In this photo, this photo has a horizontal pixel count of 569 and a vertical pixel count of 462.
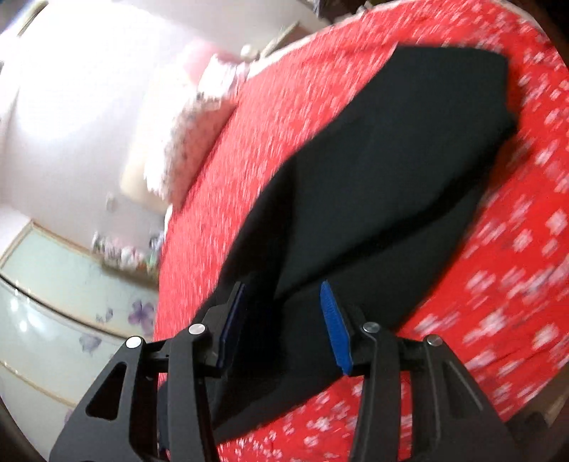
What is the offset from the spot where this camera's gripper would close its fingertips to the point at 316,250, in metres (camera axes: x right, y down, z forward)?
(0.022, -0.021, 0.037)

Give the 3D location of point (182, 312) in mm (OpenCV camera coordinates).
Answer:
(-284, 226, 528)

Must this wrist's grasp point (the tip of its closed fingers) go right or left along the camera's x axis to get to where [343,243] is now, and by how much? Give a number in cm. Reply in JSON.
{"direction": "right", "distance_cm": 3.9}

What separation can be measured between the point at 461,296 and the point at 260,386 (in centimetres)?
17.3

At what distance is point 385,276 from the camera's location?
0.124m

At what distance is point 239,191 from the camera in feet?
1.453

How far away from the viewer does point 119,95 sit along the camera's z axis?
1220 mm

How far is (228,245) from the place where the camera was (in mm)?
391

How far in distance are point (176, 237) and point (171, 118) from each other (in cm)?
65.4

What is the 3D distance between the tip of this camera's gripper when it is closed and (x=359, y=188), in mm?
91

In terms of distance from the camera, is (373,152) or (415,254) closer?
(415,254)

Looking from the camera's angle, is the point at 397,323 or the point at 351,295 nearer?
the point at 397,323

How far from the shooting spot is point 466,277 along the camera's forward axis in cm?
8.5

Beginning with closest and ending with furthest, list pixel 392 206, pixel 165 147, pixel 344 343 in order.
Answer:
pixel 344 343 → pixel 392 206 → pixel 165 147

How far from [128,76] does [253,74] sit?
46.47 inches

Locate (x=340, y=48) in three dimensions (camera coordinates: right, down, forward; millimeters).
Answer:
(107, -349, 305)

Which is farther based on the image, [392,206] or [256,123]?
[256,123]

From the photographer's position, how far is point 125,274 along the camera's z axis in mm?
1951

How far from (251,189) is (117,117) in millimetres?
1925

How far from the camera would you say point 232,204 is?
17.83 inches

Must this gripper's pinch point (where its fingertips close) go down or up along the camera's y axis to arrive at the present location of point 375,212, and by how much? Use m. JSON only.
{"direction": "up", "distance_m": 0.048}

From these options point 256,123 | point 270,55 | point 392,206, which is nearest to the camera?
point 392,206

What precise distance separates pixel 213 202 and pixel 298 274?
1.669 ft

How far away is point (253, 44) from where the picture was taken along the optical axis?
1403 millimetres

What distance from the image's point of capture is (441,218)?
10.5 centimetres

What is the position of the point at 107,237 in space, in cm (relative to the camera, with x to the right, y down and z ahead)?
(-191.9, 8.5, 180.5)

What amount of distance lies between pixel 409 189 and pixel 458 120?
68mm
